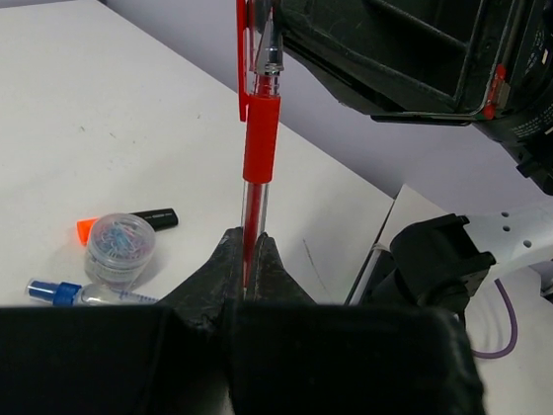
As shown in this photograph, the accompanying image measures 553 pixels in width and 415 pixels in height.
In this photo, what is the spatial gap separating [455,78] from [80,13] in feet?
2.474

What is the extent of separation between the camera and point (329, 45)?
0.402 feet

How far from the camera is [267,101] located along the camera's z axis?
12.2cm

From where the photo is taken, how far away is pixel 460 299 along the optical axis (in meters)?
0.364

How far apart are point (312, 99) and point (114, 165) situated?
1.207 ft

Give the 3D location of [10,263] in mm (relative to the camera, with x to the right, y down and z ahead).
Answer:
(-243, 51, 345)

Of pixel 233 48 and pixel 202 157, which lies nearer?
pixel 202 157

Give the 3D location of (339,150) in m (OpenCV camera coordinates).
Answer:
(0.114, -0.104, 0.712)

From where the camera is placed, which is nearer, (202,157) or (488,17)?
(488,17)

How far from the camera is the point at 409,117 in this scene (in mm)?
173

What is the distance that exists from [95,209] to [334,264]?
295 millimetres

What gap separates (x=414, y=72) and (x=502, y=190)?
22.14 inches

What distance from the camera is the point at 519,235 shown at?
36.8 centimetres

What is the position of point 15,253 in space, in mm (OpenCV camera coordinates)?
(-244, 43, 353)

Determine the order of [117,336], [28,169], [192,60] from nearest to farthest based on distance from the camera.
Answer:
1. [117,336]
2. [28,169]
3. [192,60]

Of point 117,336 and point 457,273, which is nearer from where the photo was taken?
point 117,336

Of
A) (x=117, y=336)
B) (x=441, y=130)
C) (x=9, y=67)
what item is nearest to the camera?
(x=117, y=336)

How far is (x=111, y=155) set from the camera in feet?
1.585

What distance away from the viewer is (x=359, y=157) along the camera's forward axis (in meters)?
0.702

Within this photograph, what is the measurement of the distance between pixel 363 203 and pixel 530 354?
0.996 feet

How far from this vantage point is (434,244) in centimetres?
37.4

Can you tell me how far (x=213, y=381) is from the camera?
0.199 ft

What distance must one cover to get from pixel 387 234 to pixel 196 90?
39.5cm
